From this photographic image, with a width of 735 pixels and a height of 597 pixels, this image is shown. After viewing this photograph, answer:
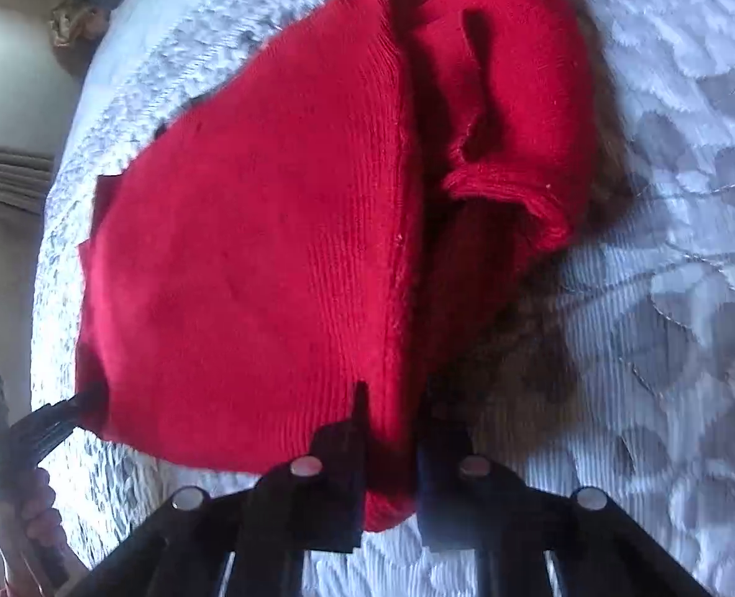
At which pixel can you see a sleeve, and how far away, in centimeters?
[502,100], 11.1 centimeters

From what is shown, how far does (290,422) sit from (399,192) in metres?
0.105

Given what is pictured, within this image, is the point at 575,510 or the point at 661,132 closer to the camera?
the point at 575,510

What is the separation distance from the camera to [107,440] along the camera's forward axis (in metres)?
0.280

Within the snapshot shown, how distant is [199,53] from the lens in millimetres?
314

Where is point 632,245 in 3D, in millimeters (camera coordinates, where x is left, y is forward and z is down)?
(-81, 96, -17)

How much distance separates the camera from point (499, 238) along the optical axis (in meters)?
0.109

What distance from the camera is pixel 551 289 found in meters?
0.113

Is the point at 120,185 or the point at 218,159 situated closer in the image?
the point at 218,159

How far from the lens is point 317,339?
0.508 ft

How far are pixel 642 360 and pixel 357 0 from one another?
0.719 feet

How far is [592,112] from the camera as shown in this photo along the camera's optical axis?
98mm

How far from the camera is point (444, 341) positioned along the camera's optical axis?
11.0cm

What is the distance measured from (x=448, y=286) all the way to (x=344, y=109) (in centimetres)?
9.9

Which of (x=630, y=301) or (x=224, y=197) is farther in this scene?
(x=224, y=197)

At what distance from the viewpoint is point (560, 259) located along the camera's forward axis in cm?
11.2

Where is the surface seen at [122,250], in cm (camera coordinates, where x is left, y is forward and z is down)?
(20.5, 26.9, -4.0)

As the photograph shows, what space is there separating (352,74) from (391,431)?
5.86 inches
